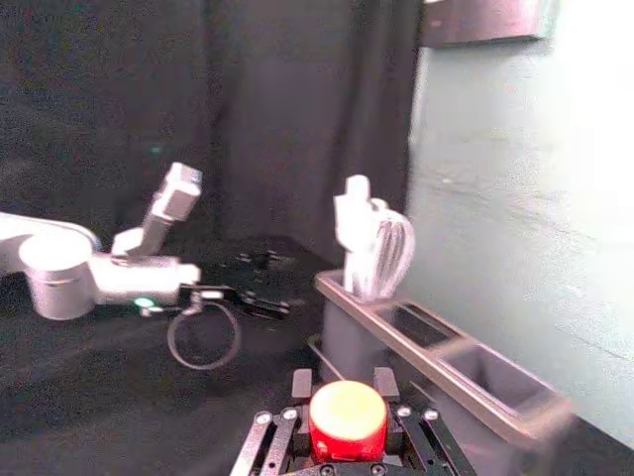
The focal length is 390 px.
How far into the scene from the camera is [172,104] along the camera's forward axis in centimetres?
76.3

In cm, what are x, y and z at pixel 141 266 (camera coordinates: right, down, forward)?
(-19.1, 3.0, 42.3)

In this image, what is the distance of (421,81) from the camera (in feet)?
3.068

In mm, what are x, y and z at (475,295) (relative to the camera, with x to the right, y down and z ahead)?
(368, 130, 901)

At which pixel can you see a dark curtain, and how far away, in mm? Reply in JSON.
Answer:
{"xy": [288, 109], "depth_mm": 864}

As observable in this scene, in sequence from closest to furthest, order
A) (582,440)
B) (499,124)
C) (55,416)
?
(55,416) < (582,440) < (499,124)

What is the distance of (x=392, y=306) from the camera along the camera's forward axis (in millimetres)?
351

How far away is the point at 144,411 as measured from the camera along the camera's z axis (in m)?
0.415

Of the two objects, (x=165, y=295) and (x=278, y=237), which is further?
(x=278, y=237)

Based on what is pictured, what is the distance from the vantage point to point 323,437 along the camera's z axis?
11.6cm

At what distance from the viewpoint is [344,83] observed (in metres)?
0.888

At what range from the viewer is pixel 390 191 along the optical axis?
1.001 metres

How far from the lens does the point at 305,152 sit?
915 mm

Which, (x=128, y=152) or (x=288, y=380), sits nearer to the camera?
(x=288, y=380)

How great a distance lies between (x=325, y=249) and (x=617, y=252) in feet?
2.043

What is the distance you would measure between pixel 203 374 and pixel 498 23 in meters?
0.782

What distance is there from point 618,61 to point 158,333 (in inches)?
32.51

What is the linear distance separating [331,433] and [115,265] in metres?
0.373
